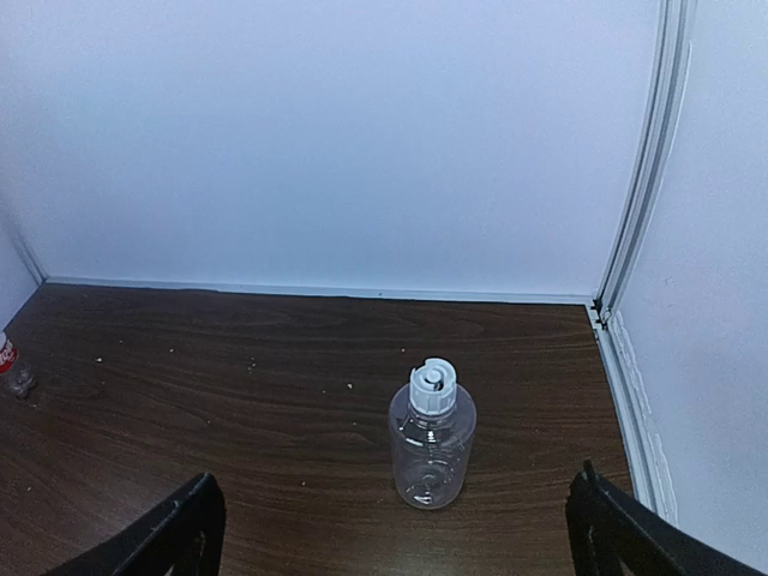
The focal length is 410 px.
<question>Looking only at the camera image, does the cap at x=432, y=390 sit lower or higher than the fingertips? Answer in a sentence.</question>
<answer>In the camera image, the cap at x=432, y=390 appears higher than the fingertips.</answer>
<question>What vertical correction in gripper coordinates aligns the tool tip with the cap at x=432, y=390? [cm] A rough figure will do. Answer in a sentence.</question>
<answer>The up/down move of the end effector in its own frame that lines it up with the cap at x=432, y=390 is 8 centimetres down.</answer>
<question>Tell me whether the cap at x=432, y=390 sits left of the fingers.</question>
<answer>no</answer>
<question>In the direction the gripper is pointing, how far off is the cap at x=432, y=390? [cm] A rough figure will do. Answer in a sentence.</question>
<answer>Counting only the direction the gripper points, the cap at x=432, y=390 is ahead of the jaw tips by 15 centimetres.</answer>
